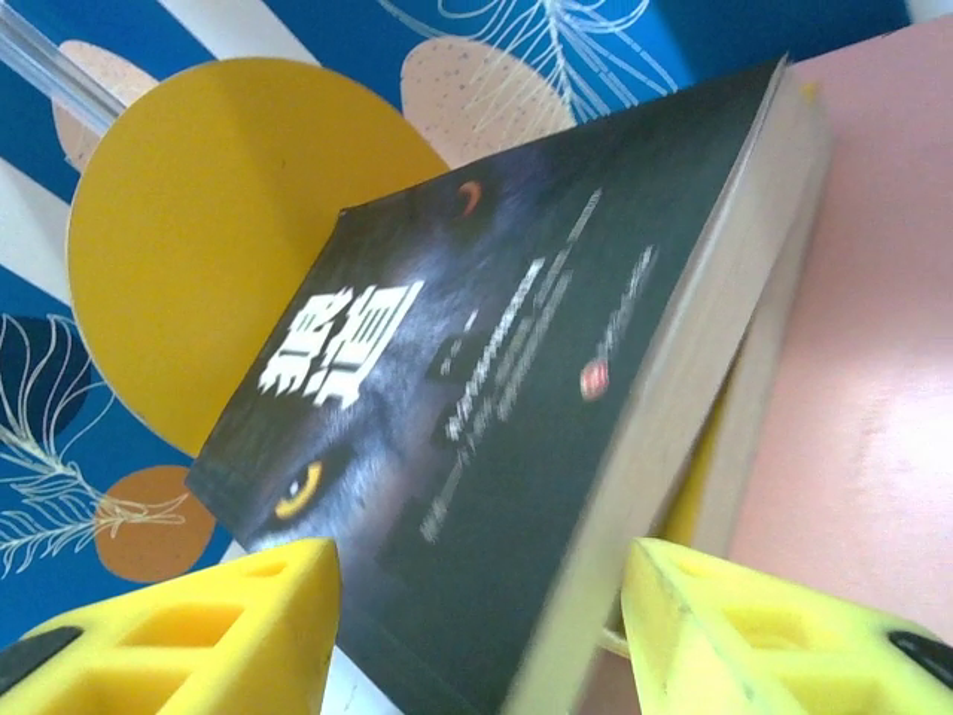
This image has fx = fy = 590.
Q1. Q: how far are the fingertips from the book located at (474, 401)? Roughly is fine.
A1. 2 in

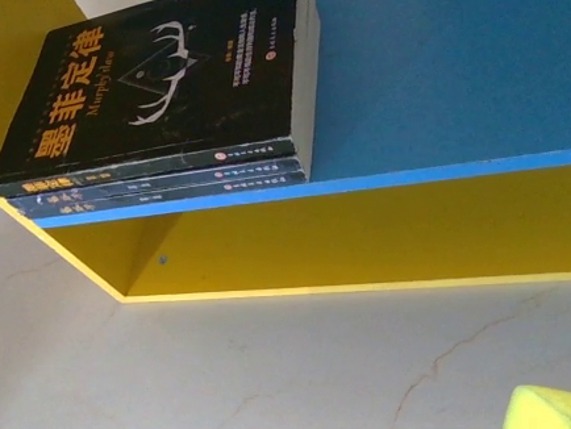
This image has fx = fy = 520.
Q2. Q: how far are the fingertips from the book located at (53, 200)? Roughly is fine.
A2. 11 in

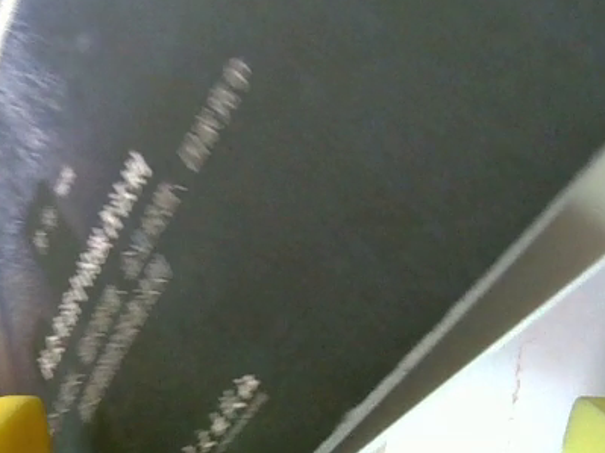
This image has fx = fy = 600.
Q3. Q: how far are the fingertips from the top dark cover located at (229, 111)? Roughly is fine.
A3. 2 in

